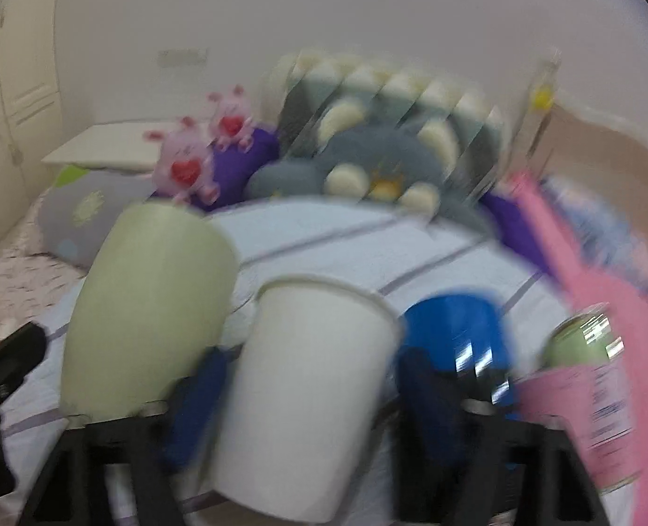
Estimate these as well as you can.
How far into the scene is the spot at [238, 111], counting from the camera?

598mm.

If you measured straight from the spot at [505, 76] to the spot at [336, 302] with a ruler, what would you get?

1049mm.

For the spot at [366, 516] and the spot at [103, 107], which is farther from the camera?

The spot at [103, 107].

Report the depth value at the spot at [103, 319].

87mm.

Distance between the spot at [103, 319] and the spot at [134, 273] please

23mm.

